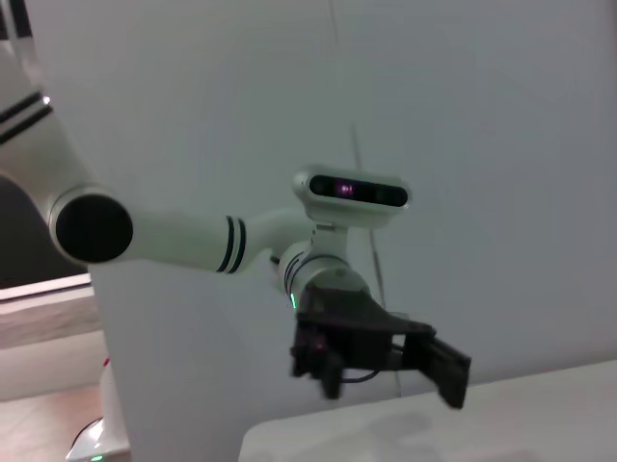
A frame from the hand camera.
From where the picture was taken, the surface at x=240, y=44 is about 77.1 centimeters away.
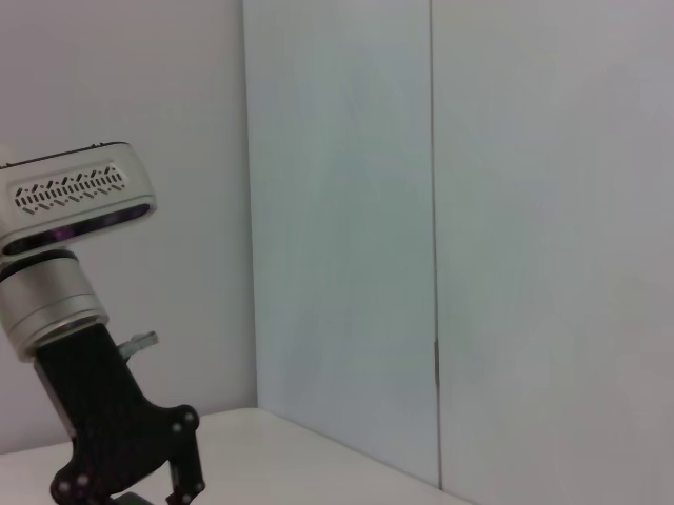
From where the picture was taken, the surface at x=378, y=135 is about 67.9 centimeters away.
